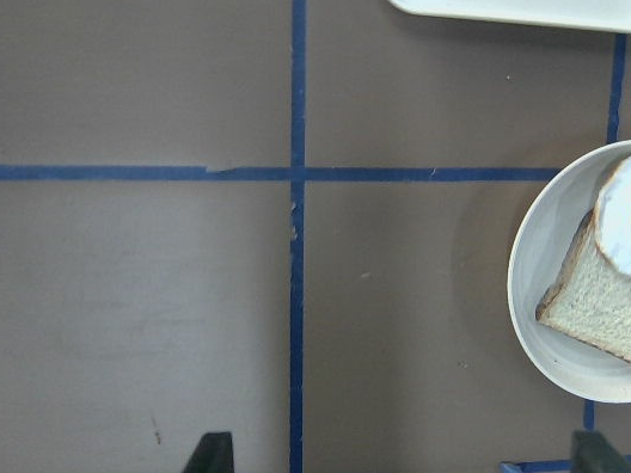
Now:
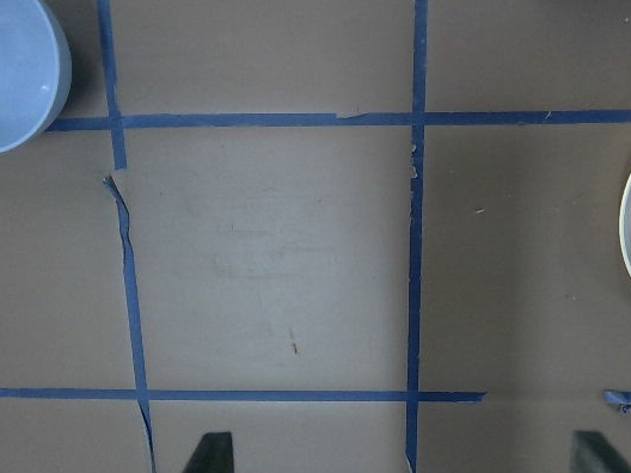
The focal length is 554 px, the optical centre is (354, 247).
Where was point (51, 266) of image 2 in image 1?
out of view
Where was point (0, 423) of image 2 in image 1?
out of view
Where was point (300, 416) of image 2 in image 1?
out of view
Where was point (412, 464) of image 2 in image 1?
out of view
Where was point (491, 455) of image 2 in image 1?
out of view
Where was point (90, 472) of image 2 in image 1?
out of view
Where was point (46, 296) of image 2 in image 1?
out of view
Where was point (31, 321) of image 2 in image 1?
out of view
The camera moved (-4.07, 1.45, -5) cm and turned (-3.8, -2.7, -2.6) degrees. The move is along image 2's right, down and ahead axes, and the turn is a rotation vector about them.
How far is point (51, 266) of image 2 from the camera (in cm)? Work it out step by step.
In image 1: out of view, so can't triangulate
Estimated depth ~ 48.1 cm
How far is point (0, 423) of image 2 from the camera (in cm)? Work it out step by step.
In image 1: out of view, so can't triangulate
Estimated depth ~ 51.9 cm
